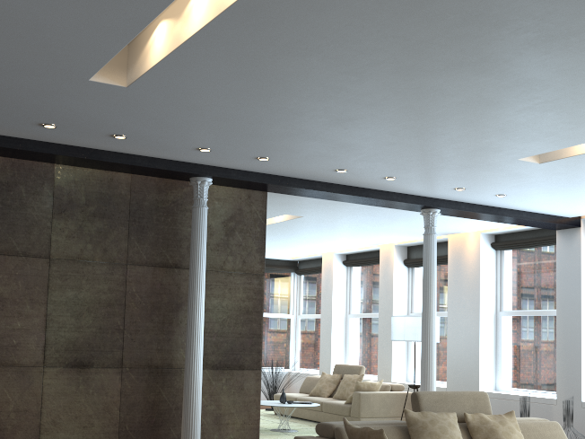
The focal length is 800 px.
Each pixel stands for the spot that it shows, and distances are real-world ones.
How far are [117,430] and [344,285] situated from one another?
8.38 meters

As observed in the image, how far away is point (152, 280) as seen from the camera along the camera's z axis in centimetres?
780

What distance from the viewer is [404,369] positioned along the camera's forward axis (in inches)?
533

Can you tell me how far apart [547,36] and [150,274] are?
15.2ft

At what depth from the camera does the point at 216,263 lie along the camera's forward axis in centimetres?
818

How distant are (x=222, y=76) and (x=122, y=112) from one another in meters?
1.21

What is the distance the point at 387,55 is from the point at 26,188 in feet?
13.1

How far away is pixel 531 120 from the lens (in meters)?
6.03

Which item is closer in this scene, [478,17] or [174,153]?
[478,17]

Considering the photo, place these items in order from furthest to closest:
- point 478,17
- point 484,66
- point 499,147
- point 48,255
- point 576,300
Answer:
point 576,300, point 48,255, point 499,147, point 484,66, point 478,17

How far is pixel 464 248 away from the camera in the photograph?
1224 centimetres

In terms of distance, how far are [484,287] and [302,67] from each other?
7.72 metres

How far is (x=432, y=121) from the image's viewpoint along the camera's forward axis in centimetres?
611

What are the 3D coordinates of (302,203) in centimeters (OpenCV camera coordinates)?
(12, -19, 981)

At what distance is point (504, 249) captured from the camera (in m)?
11.9

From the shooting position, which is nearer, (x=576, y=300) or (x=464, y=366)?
(x=576, y=300)

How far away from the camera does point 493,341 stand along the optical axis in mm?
11876

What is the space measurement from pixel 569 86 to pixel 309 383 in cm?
952

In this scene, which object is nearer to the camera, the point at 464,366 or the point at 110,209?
the point at 110,209

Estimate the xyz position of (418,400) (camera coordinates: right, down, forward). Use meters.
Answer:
(1.02, 1.46, 6.40)

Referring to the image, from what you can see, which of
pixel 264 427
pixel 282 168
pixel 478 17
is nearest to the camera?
pixel 478 17

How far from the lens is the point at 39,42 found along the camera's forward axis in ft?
15.2

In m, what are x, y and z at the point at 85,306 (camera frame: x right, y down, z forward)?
(-1.96, 0.82, 7.42)
